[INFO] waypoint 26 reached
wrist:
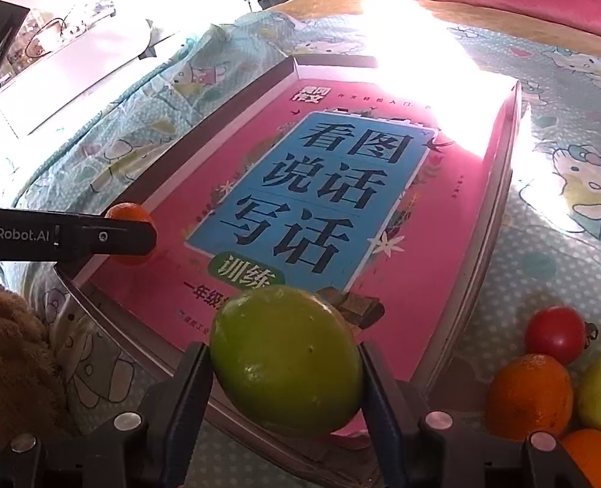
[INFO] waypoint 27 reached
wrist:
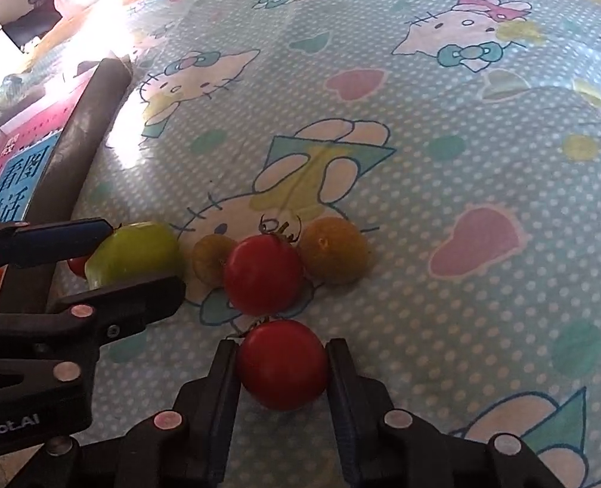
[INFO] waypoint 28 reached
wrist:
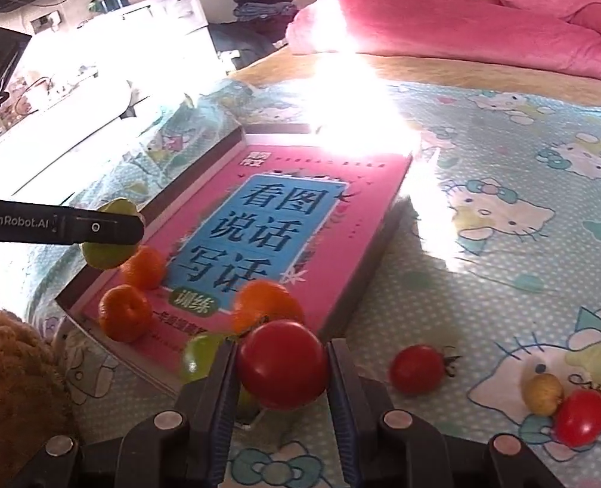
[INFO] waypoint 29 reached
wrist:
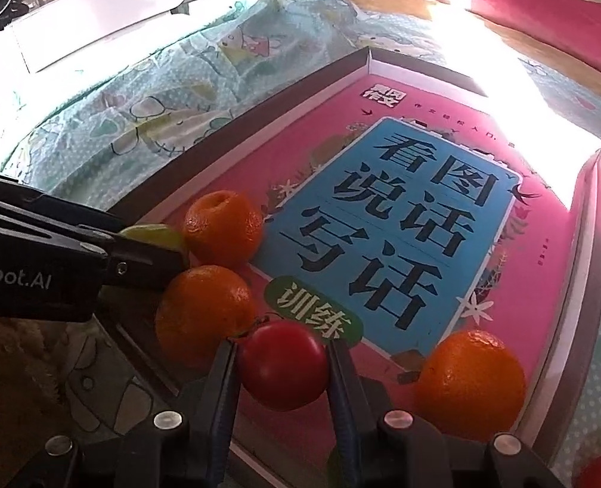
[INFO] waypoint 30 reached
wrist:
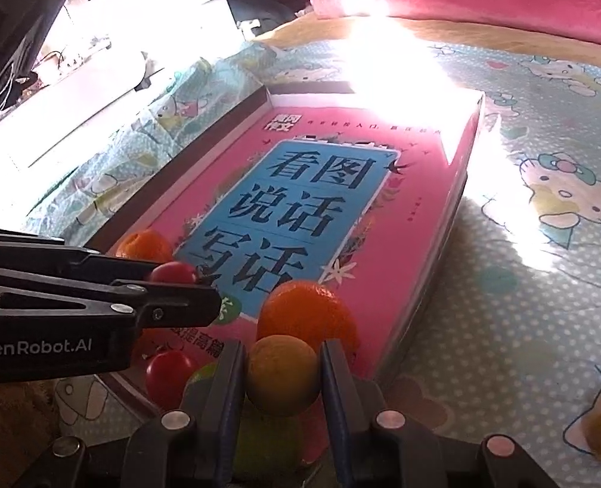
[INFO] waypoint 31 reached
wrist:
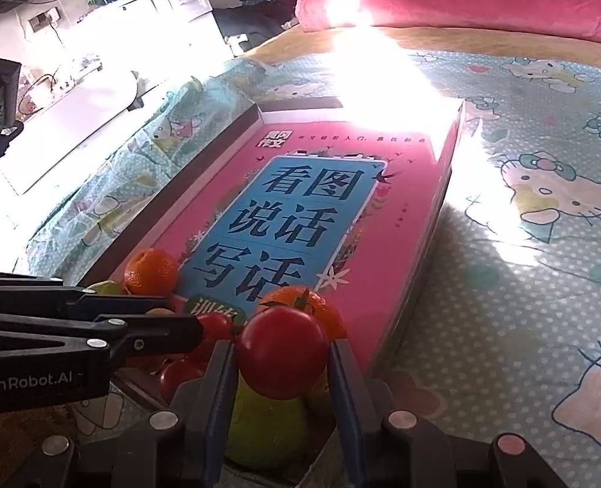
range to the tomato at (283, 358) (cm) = 11.1
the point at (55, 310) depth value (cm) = 15.0
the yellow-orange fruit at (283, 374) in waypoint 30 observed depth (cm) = 10.6
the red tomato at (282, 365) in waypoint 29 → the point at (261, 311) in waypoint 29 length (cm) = 6.5
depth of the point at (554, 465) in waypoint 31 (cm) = 10.8
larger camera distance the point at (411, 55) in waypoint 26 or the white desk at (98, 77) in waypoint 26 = white desk at (98, 77) in waypoint 26
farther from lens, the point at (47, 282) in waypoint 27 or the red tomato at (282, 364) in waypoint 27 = point at (47, 282) in waypoint 27
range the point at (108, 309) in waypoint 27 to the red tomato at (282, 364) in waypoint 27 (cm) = 6.0
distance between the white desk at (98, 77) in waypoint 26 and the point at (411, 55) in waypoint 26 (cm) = 106.5
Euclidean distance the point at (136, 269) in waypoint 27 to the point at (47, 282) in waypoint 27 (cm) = 10.3
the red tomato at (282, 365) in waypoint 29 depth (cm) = 10.0
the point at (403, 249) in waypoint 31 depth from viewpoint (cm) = 21.3
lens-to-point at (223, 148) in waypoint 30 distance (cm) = 33.1
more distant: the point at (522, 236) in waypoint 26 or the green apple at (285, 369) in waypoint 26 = point at (522, 236) in waypoint 26
